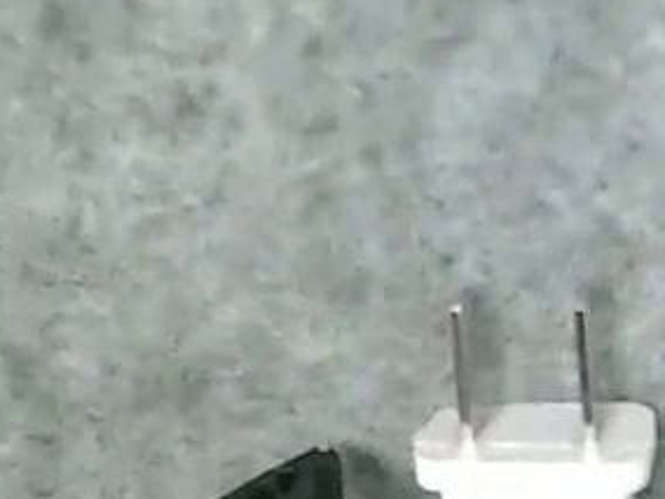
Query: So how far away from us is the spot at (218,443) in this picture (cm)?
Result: 12.5
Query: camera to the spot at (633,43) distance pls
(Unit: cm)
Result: 10.1
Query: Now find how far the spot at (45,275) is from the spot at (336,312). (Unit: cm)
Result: 3.3
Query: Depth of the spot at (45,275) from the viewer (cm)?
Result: 12.0
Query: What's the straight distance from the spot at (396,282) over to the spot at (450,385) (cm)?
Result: 1.4
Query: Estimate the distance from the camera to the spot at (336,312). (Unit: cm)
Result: 11.6
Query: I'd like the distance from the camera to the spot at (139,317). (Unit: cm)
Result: 12.0
